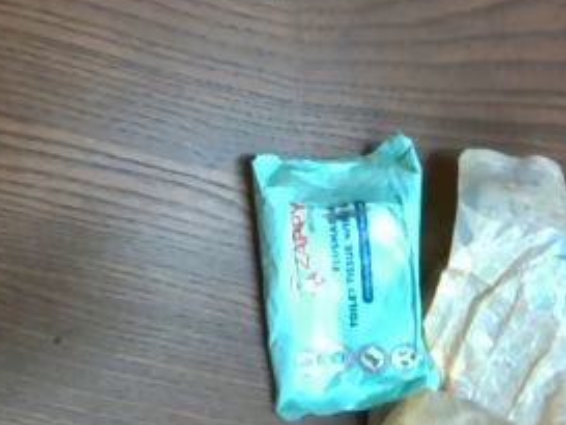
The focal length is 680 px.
### Measure the spot at (386, 227) to the spot at (212, 243), straight line. Report lengths in mm. A rough figure will do. Just the number.
80

### Distance of the spot at (187, 154) from the lens? Report lengths in mm. A rough figure will do. Just the number.
321

### At what distance from the camera does the spot at (442, 411) appear? Report lengths in mm. A rough figure will do. Just the number.
337

